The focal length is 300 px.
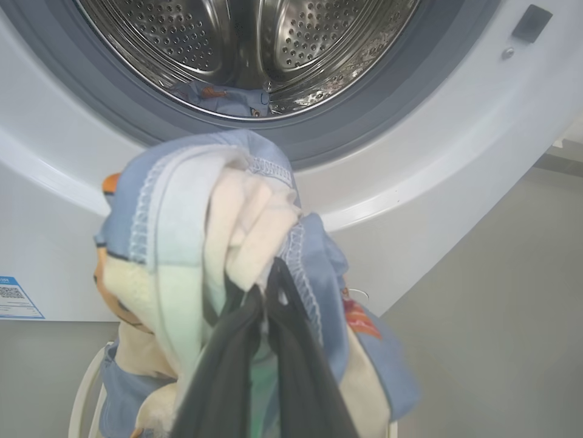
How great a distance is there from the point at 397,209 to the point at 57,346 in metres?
0.467

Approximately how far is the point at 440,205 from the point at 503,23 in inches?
6.55

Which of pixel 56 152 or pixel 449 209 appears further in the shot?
pixel 449 209

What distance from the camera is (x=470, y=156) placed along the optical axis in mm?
278

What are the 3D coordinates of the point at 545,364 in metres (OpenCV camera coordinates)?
(0.472, 0.271, 0.568)

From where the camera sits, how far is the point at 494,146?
0.271 m

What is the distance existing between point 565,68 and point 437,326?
0.462 metres

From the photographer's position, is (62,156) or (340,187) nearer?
(62,156)

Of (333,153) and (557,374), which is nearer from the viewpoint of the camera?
(333,153)

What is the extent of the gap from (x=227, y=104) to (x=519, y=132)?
10.67 inches

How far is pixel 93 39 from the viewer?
207 millimetres

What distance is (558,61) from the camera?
22.3 centimetres

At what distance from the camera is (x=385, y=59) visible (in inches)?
9.83

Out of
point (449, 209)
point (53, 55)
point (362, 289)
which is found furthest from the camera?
point (362, 289)

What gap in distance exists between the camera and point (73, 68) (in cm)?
18.3

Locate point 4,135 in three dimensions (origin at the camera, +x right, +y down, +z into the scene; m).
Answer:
(-0.220, -0.064, 0.202)

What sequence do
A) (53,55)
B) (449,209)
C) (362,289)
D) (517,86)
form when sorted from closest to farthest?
(53,55) < (517,86) < (449,209) < (362,289)

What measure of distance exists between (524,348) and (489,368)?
115 millimetres

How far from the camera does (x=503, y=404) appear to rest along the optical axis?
48.8 cm

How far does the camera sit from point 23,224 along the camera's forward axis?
25.7 centimetres

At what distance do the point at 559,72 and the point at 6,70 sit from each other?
0.398m

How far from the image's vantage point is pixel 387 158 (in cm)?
28.5

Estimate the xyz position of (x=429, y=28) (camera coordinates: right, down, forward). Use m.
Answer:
(0.100, -0.139, 0.218)
